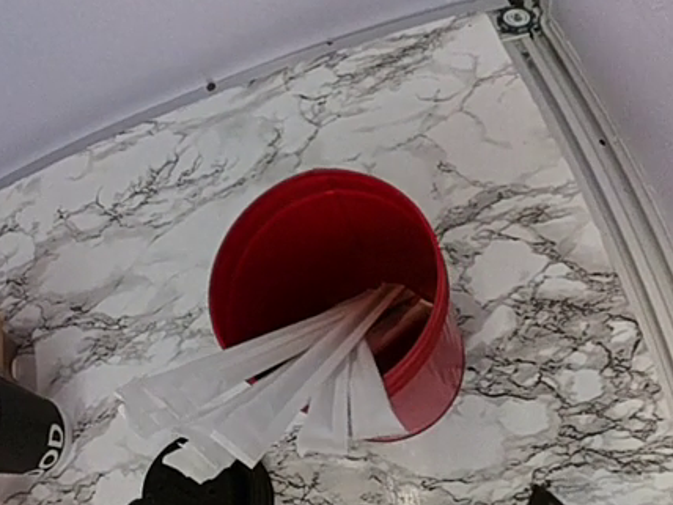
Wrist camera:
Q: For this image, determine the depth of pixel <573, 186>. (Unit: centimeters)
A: 37.4 centimeters.
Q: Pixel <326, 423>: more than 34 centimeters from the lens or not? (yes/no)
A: No.
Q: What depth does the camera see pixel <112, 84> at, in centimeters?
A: 51.8 centimeters.
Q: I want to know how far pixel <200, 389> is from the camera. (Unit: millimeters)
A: 171 millimeters.
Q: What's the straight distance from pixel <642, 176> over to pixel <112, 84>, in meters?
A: 0.519 meters.
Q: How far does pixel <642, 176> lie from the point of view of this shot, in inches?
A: 16.1 inches.
